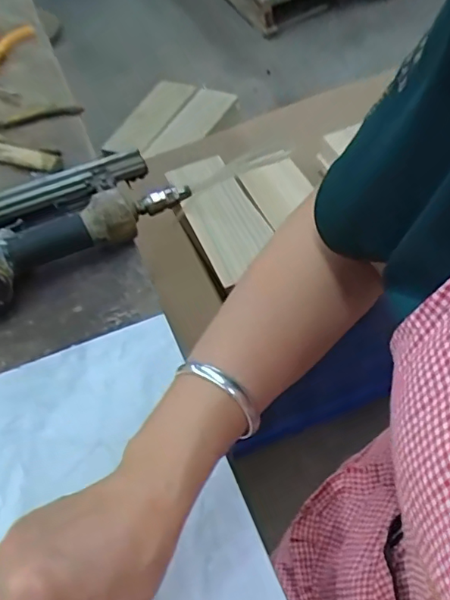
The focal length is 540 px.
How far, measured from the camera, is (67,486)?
1.285 ft

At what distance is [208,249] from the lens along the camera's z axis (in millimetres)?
864

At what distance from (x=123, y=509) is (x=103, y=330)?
0.244 metres

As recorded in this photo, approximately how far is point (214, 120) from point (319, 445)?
758 mm

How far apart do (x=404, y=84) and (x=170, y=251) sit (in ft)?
1.617

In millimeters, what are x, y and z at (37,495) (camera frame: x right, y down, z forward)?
(-139, 145, 389)

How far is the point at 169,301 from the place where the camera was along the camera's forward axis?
799 millimetres

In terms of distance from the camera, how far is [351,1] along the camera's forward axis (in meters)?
2.172

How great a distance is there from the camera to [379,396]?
110.1 centimetres

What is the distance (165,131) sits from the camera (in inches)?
48.70

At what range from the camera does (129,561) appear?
253 millimetres

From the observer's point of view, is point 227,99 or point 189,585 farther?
point 227,99

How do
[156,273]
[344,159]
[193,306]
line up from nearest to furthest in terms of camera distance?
[344,159], [156,273], [193,306]

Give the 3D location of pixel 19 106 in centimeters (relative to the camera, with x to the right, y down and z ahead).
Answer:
(-27.7, -25.9, 74.7)

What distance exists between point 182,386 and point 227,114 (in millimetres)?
1105

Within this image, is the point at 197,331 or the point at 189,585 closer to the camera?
the point at 189,585

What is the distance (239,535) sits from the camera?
35.5 cm

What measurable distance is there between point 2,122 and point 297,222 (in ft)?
1.734

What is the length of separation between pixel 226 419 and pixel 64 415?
0.184m

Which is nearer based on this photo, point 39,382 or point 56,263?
point 39,382

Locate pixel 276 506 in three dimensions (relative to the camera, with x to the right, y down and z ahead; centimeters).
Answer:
(10.0, 40.0, 101.5)

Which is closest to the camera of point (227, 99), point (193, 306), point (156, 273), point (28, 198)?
point (28, 198)

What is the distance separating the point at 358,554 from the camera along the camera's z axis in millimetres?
370
